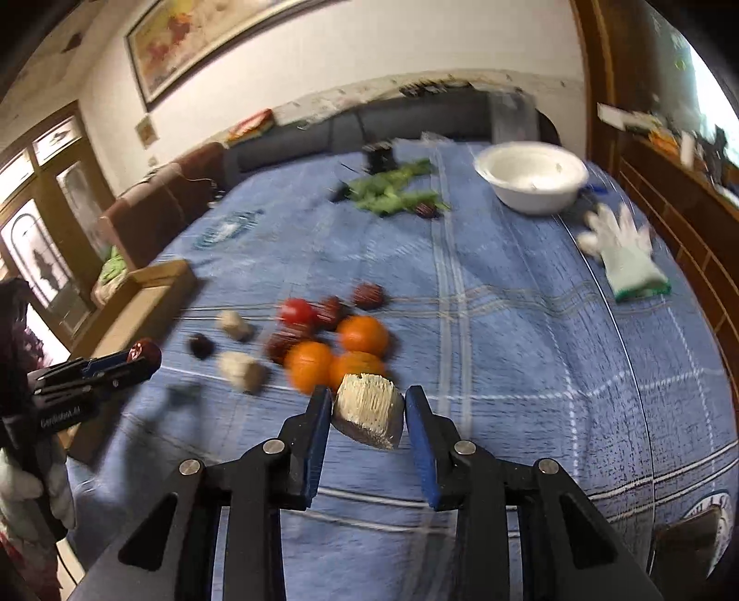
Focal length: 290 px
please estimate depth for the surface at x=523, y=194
25.7 centimeters.
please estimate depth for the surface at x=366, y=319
19.8 centimeters.
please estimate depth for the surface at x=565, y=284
19.8 centimeters.
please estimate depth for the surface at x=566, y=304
18.5 centimeters.
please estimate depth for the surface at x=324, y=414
10.0 centimeters.
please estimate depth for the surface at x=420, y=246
27.5 centimeters.
